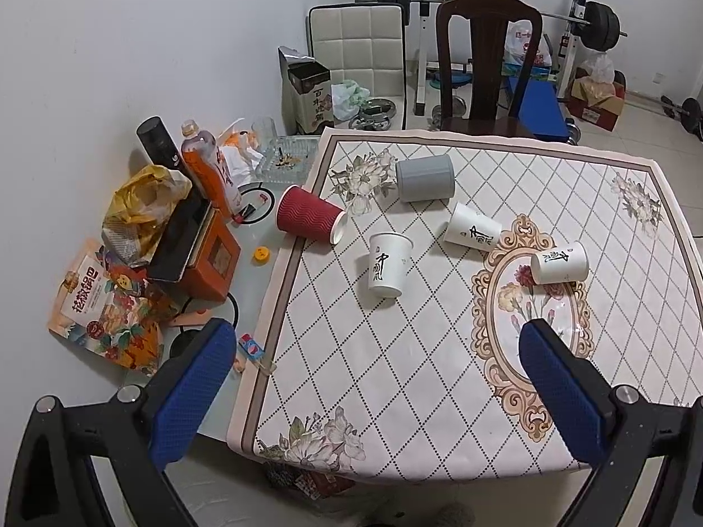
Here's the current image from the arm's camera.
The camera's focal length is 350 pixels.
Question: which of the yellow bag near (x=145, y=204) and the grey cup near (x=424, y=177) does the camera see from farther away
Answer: The grey cup, it's more distant.

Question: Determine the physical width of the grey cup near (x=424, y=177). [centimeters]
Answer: Close to 10.8cm.

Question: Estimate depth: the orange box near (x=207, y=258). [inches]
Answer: Roughly 20.0in.

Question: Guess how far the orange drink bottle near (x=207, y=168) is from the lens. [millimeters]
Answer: Close to 570mm.

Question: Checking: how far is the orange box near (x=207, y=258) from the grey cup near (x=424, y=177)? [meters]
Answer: 0.402m or so.

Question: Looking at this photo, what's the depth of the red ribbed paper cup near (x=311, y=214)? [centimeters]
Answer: The depth is 58.5cm.

